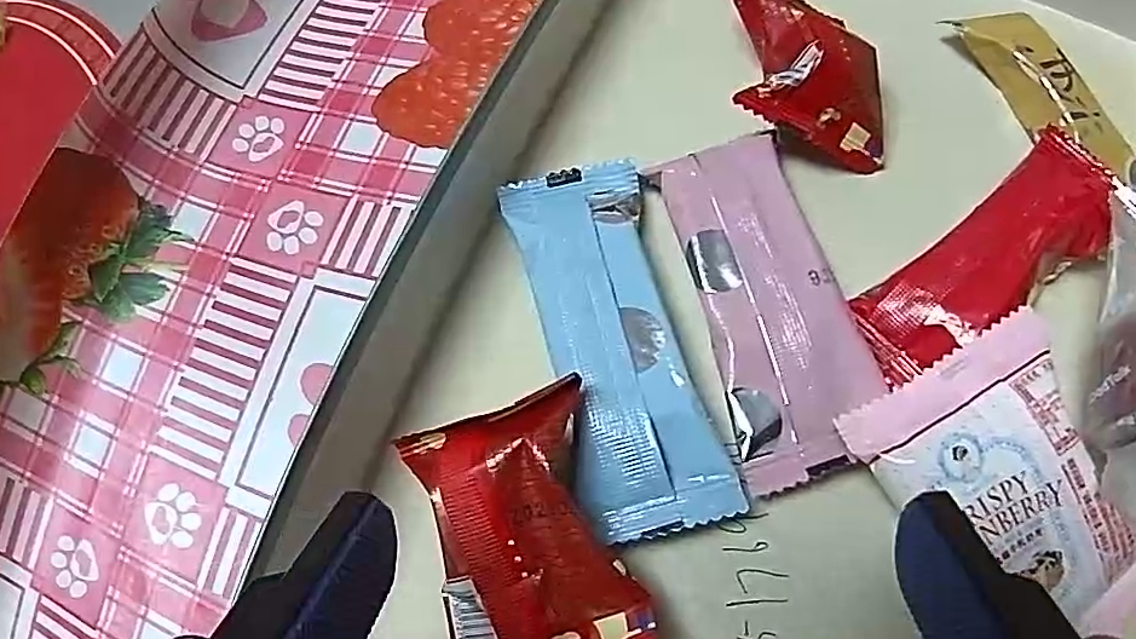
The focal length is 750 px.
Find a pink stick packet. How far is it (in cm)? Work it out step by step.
Pixel: (766, 316)
Opposite edges: (709, 330), (840, 290)
Apparent span = √((840 - 709)² + (330 - 290)²) = 137 px
Physical span ≈ 3.1 cm
Distance from the camera = focal length × physical span / apparent span = 750 × 3.1 / 137 = 17.0 cm
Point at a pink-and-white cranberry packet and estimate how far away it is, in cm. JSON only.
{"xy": [1026, 498], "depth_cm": 13.5}
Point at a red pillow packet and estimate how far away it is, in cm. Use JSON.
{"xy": [530, 558], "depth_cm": 13.8}
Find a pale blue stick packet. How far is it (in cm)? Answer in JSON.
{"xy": [615, 352], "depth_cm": 16.0}
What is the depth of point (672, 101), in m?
0.208
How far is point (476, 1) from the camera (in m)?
0.233
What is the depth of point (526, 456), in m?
0.139
